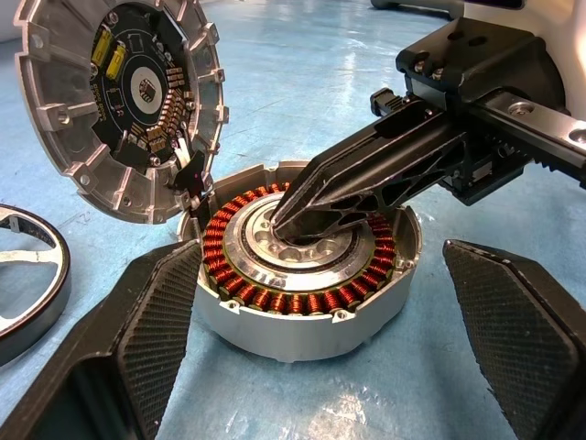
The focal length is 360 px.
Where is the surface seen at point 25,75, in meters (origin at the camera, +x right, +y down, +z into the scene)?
(-0.061, -0.034, 0.082)

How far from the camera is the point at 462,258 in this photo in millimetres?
96

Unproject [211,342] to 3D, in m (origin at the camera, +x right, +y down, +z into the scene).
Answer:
(-0.030, 0.045, 0.136)

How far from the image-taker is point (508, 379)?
7.4 centimetres

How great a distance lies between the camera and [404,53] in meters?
0.129

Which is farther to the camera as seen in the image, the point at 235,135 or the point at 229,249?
the point at 235,135

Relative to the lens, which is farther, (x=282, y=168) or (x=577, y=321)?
(x=282, y=168)

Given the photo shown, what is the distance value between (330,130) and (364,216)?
16.9 centimetres

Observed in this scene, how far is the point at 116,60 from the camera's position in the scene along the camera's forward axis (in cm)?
10.8

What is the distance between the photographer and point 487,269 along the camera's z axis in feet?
0.272

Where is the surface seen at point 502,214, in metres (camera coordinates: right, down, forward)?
(0.117, -0.005, 0.197)

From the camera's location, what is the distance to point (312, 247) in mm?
136

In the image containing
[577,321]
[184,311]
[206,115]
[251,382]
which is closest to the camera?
[577,321]

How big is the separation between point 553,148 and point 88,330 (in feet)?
0.368

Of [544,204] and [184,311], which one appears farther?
[544,204]

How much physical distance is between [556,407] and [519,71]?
0.094 meters

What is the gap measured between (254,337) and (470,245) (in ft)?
0.233

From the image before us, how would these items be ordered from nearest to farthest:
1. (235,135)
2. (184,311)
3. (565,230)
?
(184,311) → (565,230) → (235,135)

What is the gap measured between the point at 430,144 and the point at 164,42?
0.100 m

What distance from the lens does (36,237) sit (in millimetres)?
173

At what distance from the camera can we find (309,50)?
46.5 centimetres

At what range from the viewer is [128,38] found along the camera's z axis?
0.370ft

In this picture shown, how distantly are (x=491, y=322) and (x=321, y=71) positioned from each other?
1.223ft
